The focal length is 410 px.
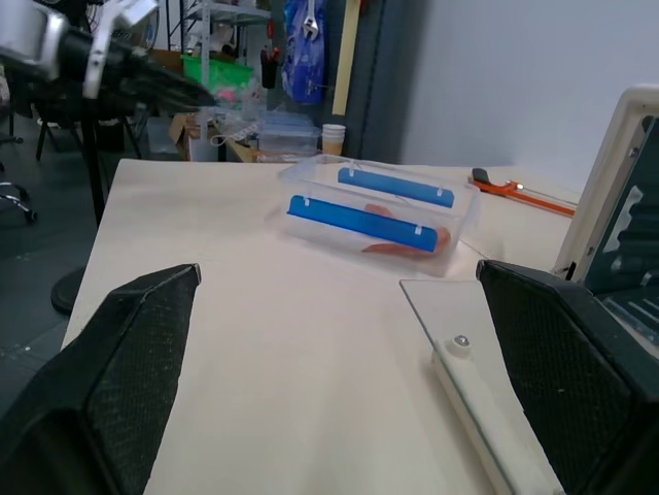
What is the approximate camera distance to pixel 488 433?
0.202 metres

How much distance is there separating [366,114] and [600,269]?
79.9cm

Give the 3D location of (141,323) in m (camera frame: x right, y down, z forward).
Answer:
(-0.032, 0.013, 0.070)

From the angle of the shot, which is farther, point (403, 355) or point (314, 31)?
point (314, 31)

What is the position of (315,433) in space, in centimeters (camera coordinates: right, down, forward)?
(-0.4, 10.2, 21.9)

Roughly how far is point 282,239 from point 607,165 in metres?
0.295

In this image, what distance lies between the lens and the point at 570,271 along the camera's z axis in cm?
33.7

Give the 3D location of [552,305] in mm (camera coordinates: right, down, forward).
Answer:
(41, 11, 71)

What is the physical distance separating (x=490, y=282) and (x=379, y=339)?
20.6 cm

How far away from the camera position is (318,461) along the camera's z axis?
20.4cm

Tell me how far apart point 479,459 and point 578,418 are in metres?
0.168

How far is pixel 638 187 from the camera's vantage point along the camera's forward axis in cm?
30.6

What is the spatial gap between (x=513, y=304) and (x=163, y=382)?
2.86 inches

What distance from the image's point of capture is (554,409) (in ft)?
0.231

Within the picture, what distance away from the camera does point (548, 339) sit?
72 millimetres

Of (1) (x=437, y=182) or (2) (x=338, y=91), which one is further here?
(2) (x=338, y=91)

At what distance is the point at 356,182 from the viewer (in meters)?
0.501

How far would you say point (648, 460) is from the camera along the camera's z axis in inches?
2.14

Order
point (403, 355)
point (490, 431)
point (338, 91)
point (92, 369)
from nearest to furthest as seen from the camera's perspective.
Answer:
1. point (92, 369)
2. point (490, 431)
3. point (403, 355)
4. point (338, 91)

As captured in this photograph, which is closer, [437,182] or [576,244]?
[576,244]

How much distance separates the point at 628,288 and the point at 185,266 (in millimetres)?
385

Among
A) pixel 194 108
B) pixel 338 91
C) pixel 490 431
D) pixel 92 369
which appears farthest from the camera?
pixel 338 91

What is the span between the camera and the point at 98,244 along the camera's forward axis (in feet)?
1.239
